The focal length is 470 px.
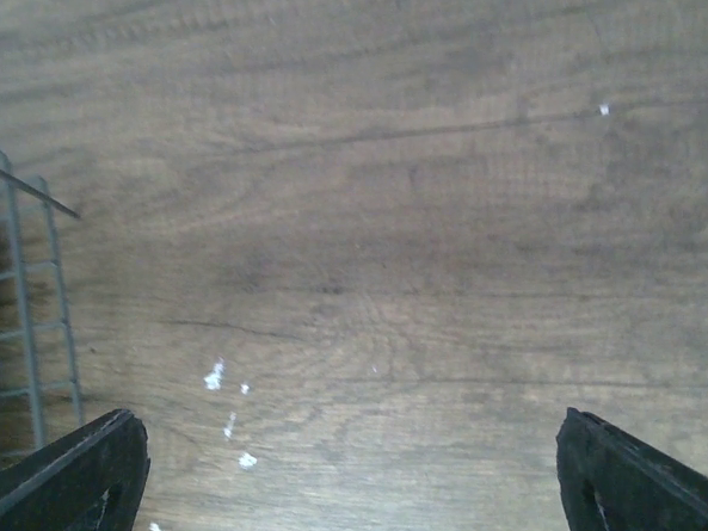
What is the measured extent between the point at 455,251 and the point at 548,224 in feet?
0.14

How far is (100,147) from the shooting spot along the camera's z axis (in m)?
0.26

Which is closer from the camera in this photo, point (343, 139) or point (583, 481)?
point (583, 481)

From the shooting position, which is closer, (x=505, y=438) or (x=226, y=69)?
(x=505, y=438)

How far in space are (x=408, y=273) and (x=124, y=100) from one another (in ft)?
0.60

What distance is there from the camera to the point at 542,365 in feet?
0.70

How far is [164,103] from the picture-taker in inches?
9.91

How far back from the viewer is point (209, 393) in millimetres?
238

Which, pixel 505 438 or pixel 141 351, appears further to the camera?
pixel 141 351

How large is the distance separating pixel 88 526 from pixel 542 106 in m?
0.23

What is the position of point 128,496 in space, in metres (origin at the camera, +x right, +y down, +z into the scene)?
(-0.043, 0.044, 0.086)

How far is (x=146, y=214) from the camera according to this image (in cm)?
25.0

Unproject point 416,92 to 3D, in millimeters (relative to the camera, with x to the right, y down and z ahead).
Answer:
(30, -85, 229)

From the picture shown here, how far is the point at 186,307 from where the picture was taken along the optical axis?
24.3cm

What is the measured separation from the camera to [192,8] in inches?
9.93

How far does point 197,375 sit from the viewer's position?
0.24 meters

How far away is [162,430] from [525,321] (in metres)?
0.19
